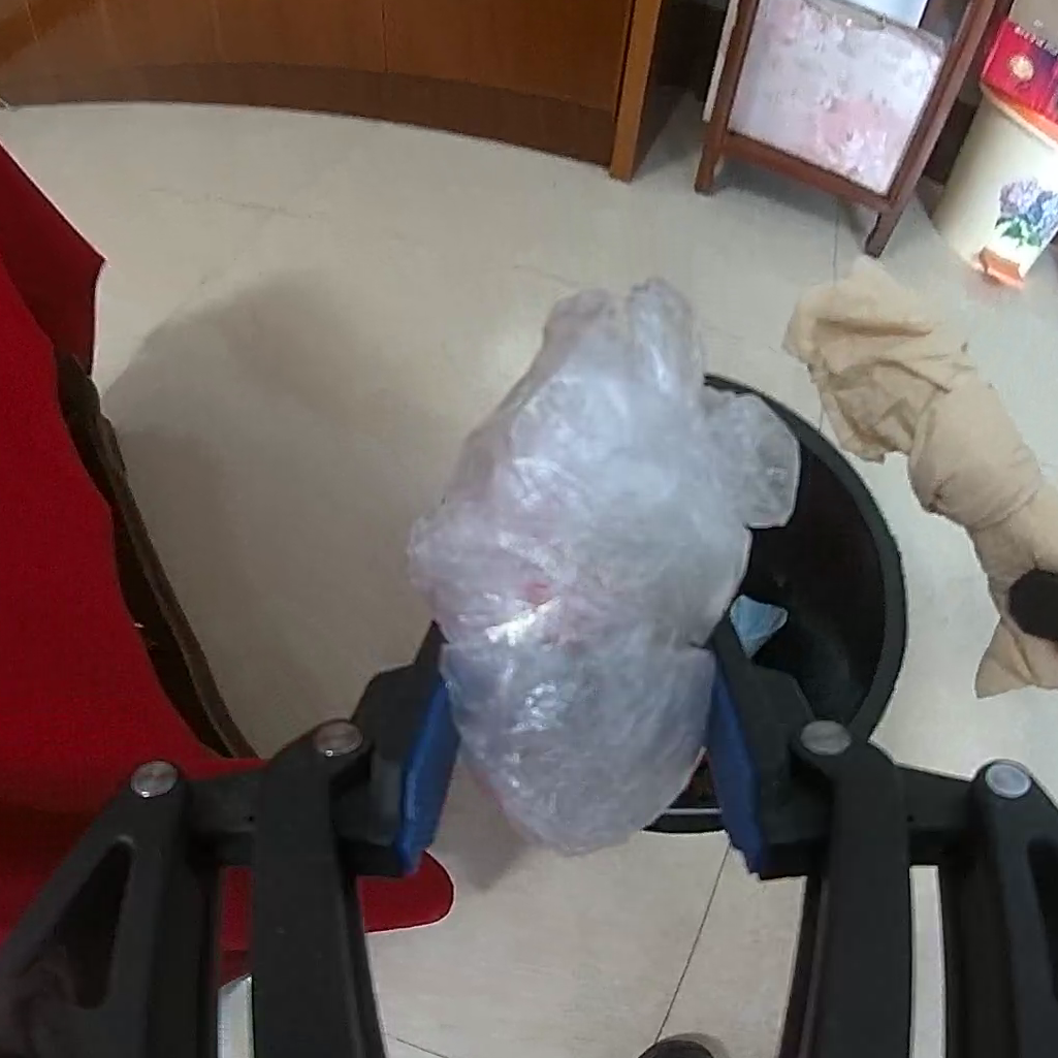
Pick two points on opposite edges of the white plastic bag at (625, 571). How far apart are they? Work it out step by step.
Real size ≈ 4.8 cm
Endpoints: (441, 501), (725, 609)
Apparent size = √((725 − 441)² + (609 − 501)²) = 304 px
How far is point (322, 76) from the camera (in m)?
0.866
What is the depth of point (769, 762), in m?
0.072
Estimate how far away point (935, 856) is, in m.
0.060
